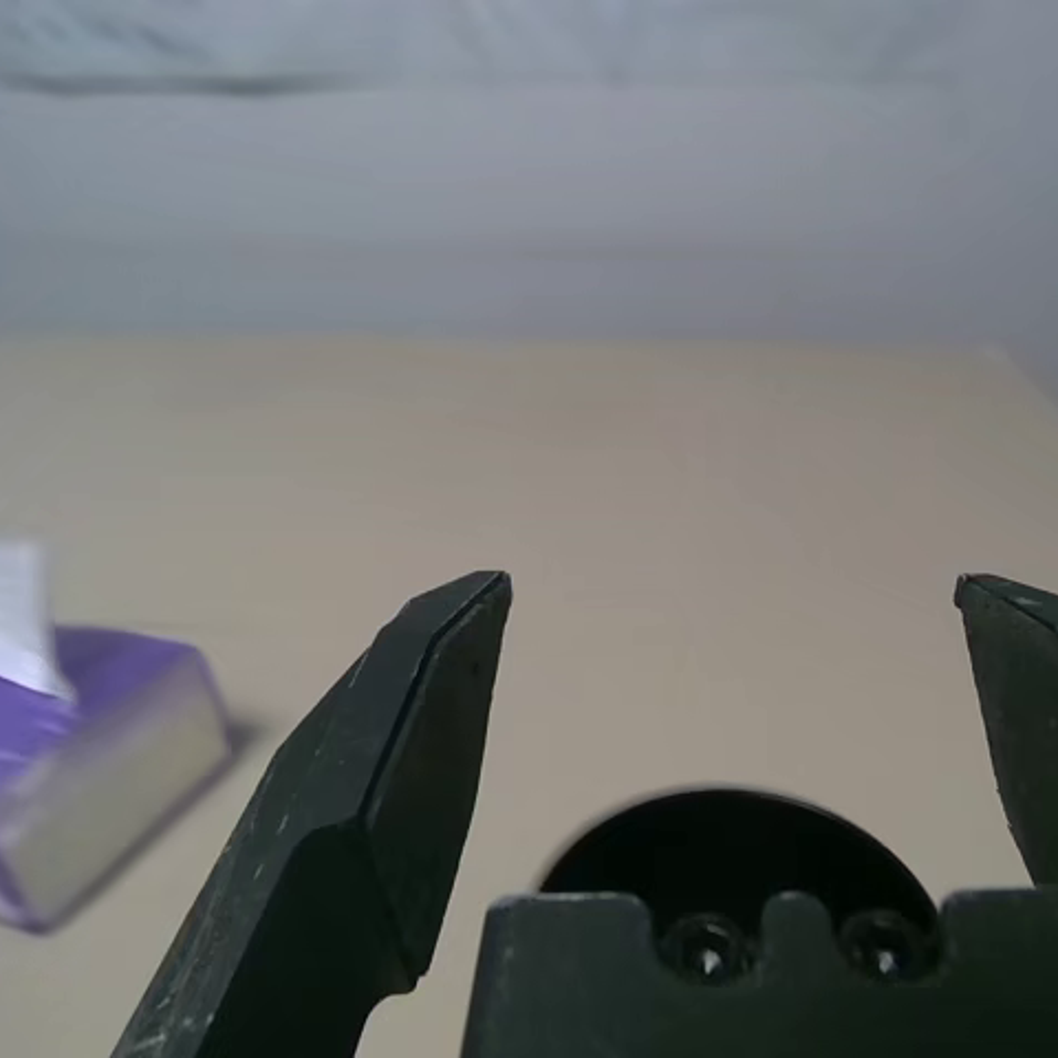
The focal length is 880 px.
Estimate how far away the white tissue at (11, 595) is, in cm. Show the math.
Real size ≈ 5.2 cm
Edges: (11, 541), (11, 682)
Size in the image = 682 - 541 = 141 px
Distance from the camera = focal length * real size / size in the image = 880 * 5.2 / 141 = 32.5 cm
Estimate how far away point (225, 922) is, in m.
0.07
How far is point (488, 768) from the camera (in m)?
0.39
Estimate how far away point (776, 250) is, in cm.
130.5
